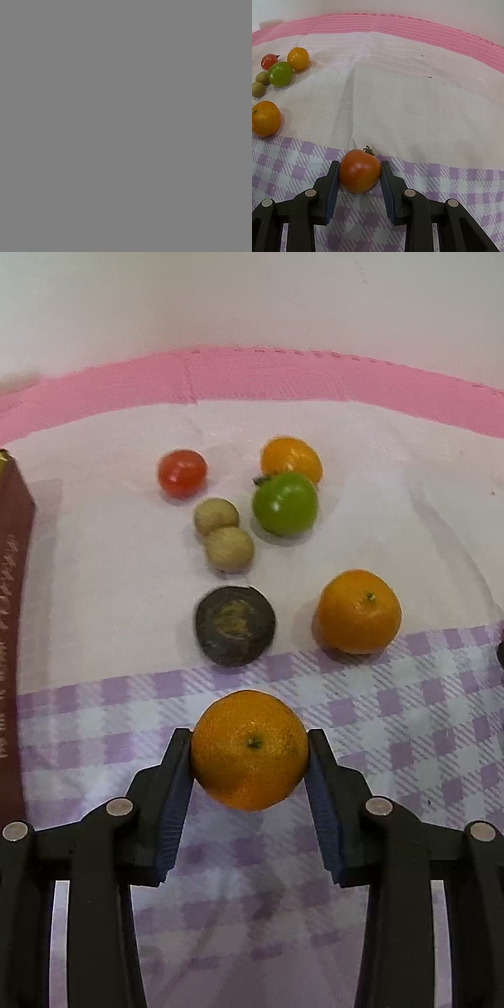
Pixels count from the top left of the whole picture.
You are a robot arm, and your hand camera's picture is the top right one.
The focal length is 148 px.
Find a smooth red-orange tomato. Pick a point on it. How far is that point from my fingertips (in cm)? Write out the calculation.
Where the fingertips would meet: at (360, 167), depth ≈ 12.9 cm
Smooth red-orange tomato: at (360, 170), depth ≈ 10.1 cm
Ahead = object depth - fingertip depth = 10.1 - 12.9 = -2.8 cm
Right of the fingertips ≈ 0.0 cm
Down from the fingertips ≈ -0.6 cm
Distance = √(ahead² + right² + down²) = √((-2.8)² + 0.0² + (-0.6)²) = 2.9 cm
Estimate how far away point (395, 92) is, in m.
0.171
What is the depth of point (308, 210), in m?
0.065
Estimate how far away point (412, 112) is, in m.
0.155
